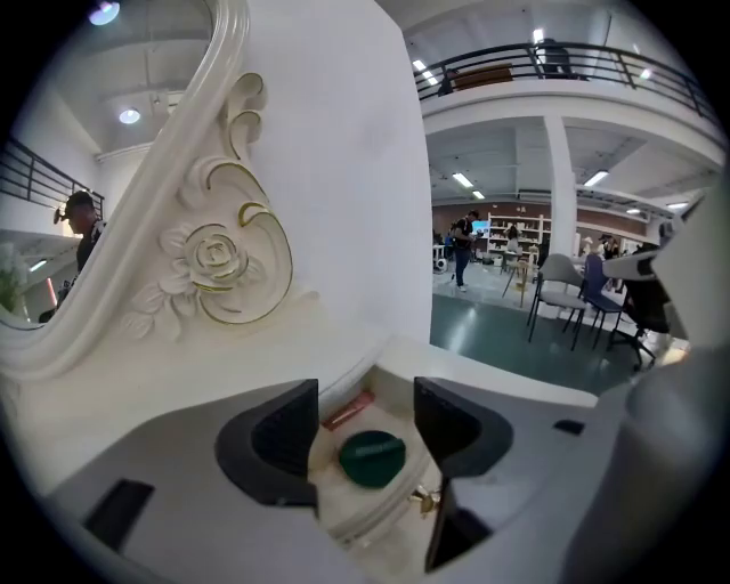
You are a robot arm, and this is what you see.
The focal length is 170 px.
(1) Which of the two, the spot at pixel (332, 177) or the reddish stick at (347, 411), is further from the camera?
Solution: the spot at pixel (332, 177)
(2) Tell which is farther away: the spot at pixel (370, 193) or the spot at pixel (232, 386).
Solution: the spot at pixel (370, 193)
(3) The spot at pixel (251, 234) — depth? Use meters. Roughly is fine.
Solution: about 0.16 metres
(4) i need the depth for the spot at pixel (379, 186)
Use meters. Roughly is fine.
Solution: about 0.36 metres
(5) Is the spot at pixel (237, 153) less than 0.1 metres away from where the picture was taken? (yes/no)
Solution: no
